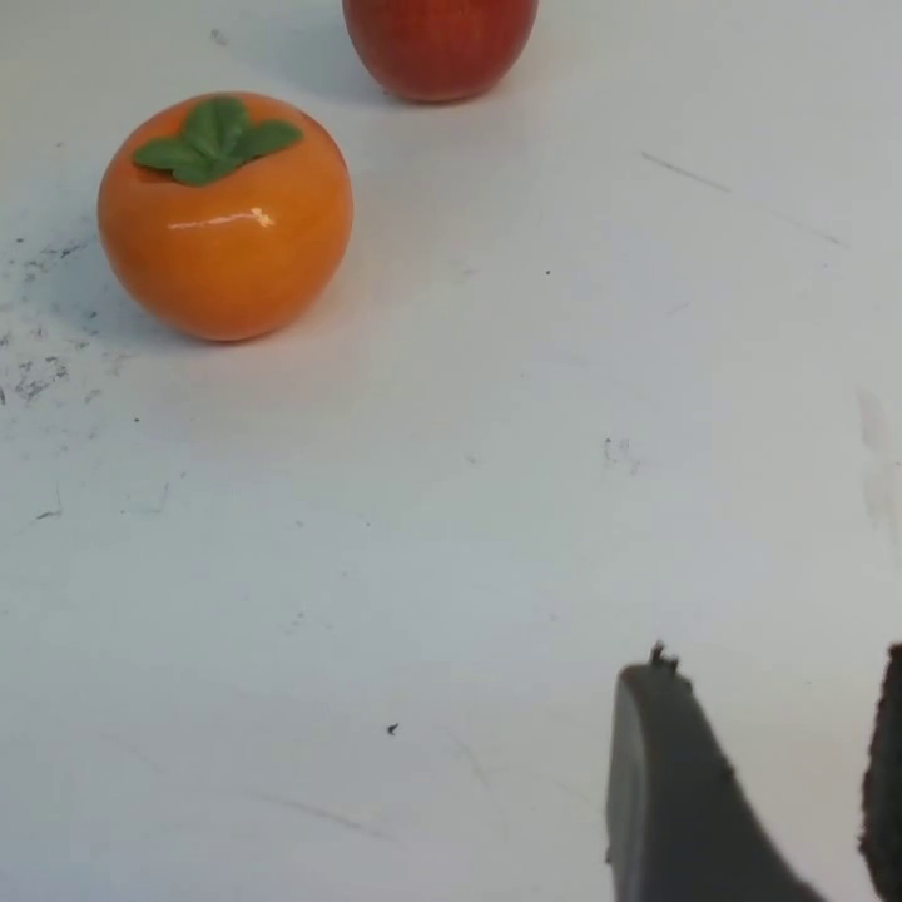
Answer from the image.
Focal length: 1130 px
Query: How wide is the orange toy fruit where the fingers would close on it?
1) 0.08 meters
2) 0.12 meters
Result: 1) 0.08 meters
